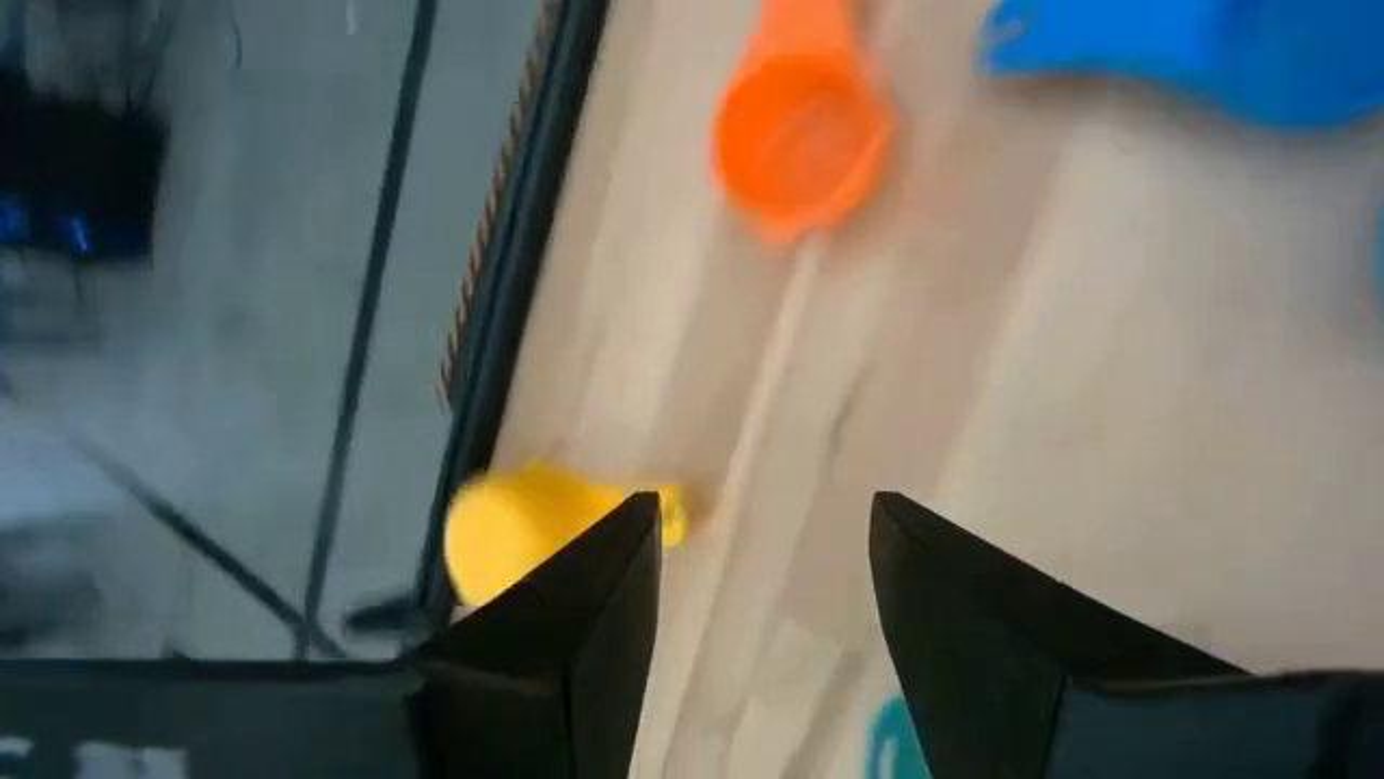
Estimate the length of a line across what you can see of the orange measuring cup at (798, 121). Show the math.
Actual size ≈ 7.3 cm
Endpoints: (716, 121), (892, 121)
Apparent size = 892 - 716 = 176 px
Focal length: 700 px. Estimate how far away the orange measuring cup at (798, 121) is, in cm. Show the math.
Depth = focal length · actual size / apparent size = 700 · 7.3 / 176 = 29.0 cm
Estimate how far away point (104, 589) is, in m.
2.512
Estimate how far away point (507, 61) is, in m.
1.515
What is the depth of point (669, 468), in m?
0.359
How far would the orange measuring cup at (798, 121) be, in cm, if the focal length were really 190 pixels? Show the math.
Depth = focal length · actual size / apparent size = 190 · 7.3 / 176 = 7.9 cm
